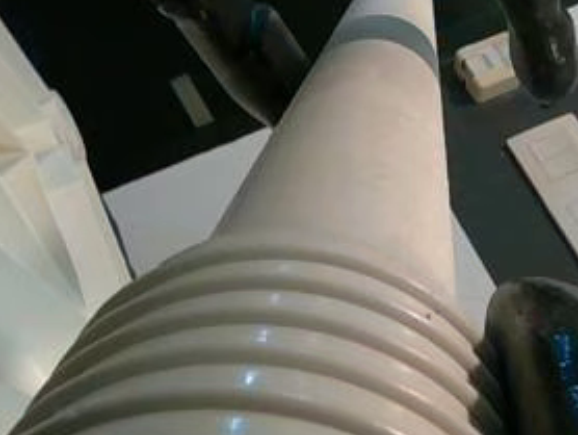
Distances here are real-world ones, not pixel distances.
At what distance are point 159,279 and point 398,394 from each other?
0.076ft

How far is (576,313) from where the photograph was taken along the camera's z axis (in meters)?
0.074

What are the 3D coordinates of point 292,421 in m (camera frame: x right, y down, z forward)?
(0.000, 0.015, 0.062)

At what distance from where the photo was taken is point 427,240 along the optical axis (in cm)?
9.5

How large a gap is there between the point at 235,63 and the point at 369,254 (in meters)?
0.160

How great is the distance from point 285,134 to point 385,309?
2.37 inches

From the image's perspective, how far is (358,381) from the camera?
6.5 centimetres

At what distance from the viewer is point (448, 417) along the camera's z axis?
6.5 cm

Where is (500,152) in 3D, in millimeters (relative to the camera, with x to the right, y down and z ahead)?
(220, -68, 859)

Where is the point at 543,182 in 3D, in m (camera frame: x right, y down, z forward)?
(0.259, -0.037, 0.832)

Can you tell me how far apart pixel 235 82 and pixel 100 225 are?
1.051ft

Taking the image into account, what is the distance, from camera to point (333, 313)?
6.8 cm

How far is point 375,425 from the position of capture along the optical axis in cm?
6.2

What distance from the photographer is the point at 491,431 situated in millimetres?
67

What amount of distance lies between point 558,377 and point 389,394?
14mm

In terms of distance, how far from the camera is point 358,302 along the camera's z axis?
7.0 centimetres

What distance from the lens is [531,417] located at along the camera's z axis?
65 mm
